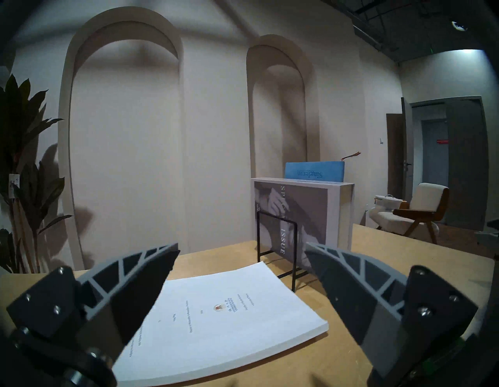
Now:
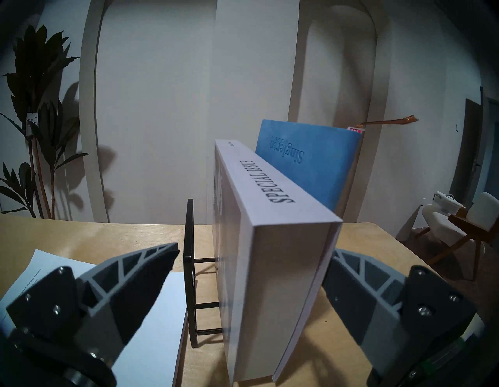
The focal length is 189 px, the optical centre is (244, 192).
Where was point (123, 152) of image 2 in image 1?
[102, 211]
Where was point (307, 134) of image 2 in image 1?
[321, 165]
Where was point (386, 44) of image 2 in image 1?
[313, 92]
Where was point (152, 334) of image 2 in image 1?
[270, 291]
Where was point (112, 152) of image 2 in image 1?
[89, 213]
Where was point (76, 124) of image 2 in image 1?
[60, 186]
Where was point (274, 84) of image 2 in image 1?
[236, 137]
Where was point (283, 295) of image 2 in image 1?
[344, 212]
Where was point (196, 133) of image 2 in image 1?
[172, 185]
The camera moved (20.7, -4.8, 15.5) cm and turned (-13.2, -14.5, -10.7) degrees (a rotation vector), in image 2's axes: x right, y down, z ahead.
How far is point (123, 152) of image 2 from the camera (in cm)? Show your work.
In image 1: (102, 211)
Lens distortion: too large to triangulate
Depth by eye ≈ 126.2 cm
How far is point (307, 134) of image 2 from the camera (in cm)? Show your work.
In image 1: (321, 165)
Lens distortion: small
With the camera's turn undone = (321, 165) rotated by (13.2, 14.5, 10.7) degrees = (401, 134)
Disparity in x = 401 − 307 = 94 px
Pixels from centre = 401 − 244 = 157 px
Depth = (focal length × move right − pixels from centre × move ahead) ÷ disparity = (189 × 20.7 − 157 × 15.5) ÷ 94 = (3912.3 − 2433.5) ÷ 94 = 1478.8 ÷ 94 = 15.7 cm
